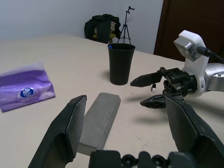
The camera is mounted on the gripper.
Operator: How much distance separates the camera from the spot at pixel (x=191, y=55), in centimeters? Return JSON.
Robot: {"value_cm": 25.0}
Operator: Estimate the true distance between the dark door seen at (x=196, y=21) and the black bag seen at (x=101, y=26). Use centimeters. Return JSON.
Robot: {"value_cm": 117.6}
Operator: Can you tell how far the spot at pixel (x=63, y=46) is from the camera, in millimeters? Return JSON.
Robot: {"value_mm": 819}
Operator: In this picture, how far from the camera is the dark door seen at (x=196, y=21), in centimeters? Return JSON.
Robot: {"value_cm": 169.9}
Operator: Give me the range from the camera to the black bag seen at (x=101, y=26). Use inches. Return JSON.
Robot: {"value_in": 64.3}
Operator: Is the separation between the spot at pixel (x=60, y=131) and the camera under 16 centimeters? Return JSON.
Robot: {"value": true}
